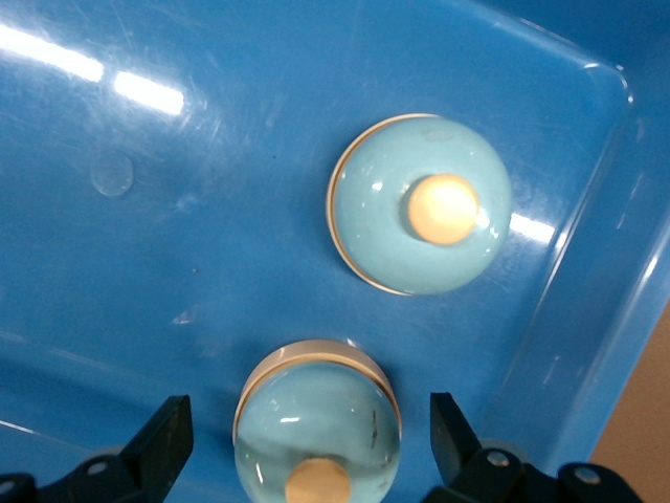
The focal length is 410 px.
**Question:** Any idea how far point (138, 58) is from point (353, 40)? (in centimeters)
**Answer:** About 7.7 centimeters.

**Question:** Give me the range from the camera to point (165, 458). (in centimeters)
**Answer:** About 12.6 centimeters.

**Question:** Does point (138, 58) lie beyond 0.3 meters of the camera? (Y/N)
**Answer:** N.

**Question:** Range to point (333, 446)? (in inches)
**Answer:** About 5.0 inches.

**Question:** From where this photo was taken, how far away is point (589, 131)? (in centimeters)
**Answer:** About 15.5 centimeters.

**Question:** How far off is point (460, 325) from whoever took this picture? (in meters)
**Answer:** About 0.163 meters.

